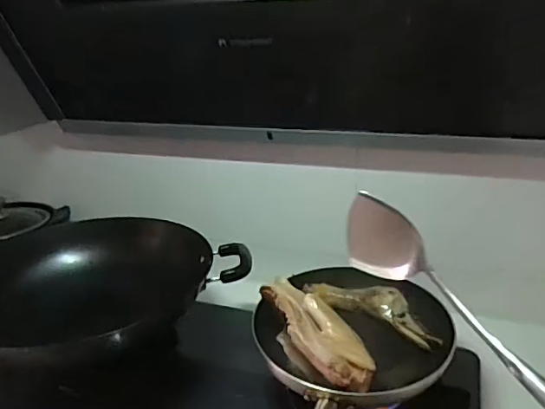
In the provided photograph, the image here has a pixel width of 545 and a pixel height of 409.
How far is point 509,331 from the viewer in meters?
0.851

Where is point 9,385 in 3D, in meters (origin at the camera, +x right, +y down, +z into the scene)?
(-0.402, 0.276, 0.782)

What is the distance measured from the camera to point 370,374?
24.48 inches

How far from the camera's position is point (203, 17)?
92.6cm

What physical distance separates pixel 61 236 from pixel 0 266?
10.2 cm

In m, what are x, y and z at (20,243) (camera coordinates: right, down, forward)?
(-0.410, 0.064, 0.832)

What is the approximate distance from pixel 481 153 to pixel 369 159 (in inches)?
7.09

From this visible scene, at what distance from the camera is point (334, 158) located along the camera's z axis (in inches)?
36.20

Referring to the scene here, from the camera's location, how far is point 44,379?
0.800m

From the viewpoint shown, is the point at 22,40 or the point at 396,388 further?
the point at 22,40

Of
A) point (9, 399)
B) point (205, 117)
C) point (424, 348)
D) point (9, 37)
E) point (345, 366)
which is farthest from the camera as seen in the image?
point (205, 117)

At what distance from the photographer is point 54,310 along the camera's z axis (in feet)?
2.770

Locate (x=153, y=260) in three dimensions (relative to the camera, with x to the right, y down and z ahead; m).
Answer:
(-0.210, 0.099, 0.905)

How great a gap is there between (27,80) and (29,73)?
0.056ft

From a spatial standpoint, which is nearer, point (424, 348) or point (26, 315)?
point (424, 348)

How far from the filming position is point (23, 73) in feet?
3.003

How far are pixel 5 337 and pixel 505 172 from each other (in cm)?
82.6

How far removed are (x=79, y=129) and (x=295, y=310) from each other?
648 millimetres

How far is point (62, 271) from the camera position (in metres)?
0.860

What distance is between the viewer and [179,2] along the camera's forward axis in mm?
898

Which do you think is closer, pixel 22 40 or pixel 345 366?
pixel 345 366

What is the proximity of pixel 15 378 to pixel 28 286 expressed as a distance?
0.141 metres

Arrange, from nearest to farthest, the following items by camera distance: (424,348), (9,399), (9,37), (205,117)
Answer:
(424,348)
(9,399)
(9,37)
(205,117)
